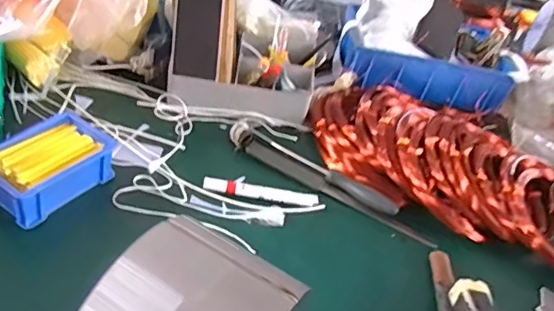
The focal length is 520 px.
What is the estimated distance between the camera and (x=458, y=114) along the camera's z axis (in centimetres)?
84.5

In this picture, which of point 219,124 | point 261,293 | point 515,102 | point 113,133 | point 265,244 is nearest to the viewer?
point 261,293

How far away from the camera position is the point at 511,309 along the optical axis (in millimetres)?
622

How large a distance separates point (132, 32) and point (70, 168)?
0.31 metres

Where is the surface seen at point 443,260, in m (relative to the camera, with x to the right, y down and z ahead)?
(0.196, 0.126, 0.642)

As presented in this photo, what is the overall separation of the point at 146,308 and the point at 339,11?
2.974 ft

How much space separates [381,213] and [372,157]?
0.10 m

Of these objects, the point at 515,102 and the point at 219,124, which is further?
the point at 515,102

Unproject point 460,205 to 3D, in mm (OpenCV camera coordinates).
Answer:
(241, 68, 723)

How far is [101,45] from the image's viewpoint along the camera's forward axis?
796 millimetres

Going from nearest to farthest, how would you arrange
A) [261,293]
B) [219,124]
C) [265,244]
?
[261,293]
[265,244]
[219,124]

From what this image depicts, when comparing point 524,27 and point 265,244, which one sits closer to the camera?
point 265,244

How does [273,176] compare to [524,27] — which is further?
[524,27]

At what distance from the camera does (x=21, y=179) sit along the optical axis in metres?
0.54

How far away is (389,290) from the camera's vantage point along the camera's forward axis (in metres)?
0.61

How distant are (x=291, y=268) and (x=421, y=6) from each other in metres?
0.57

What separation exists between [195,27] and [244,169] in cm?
23.0

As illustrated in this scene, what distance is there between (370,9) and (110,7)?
0.50 m

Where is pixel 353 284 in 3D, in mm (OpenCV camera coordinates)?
(88, 151, 613)

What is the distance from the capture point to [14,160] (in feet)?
1.83

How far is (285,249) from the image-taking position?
62.3 centimetres

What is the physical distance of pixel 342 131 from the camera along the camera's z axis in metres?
0.81

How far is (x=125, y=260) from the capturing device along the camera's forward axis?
300 millimetres
